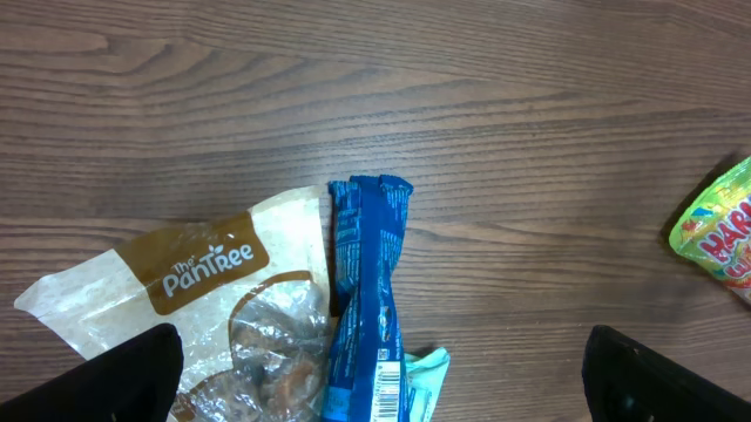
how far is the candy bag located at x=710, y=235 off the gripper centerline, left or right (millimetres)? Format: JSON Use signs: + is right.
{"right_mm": 293}
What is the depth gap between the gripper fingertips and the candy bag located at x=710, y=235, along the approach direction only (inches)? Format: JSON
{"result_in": 8.6}
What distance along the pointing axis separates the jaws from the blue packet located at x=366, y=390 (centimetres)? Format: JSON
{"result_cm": 7.5}
